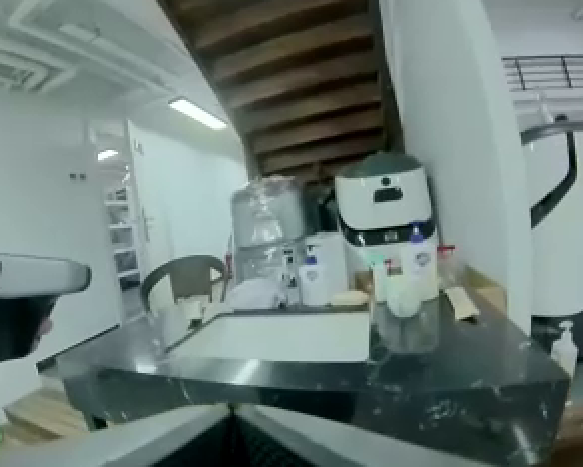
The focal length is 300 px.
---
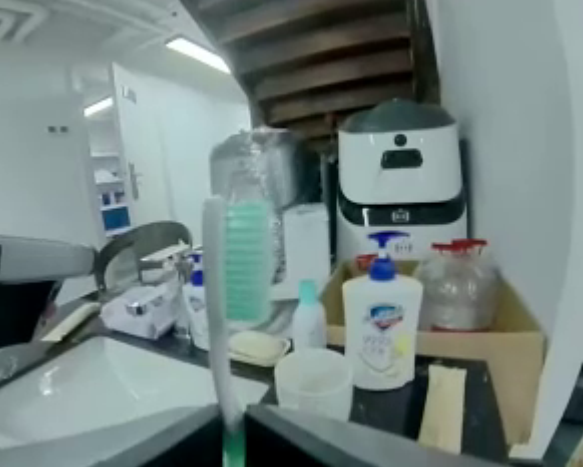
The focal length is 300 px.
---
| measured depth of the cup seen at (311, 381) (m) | 0.29 |
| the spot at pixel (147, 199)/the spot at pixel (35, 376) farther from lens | spot at pixel (147, 199) |
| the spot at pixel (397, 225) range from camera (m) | 1.25 |
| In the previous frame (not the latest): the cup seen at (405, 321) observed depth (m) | 0.63 |
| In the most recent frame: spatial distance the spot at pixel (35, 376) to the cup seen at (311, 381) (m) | 0.50 |
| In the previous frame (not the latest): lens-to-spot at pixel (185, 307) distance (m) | 0.98 |
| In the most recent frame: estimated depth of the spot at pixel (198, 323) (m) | 0.46 |
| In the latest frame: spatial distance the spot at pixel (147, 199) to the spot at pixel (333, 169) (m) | 1.70 |
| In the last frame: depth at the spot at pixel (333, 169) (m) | 2.28 |
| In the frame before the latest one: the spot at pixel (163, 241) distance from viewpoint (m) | 3.15 |
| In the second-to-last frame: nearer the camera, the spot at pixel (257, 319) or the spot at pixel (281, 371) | spot at pixel (281, 371) |
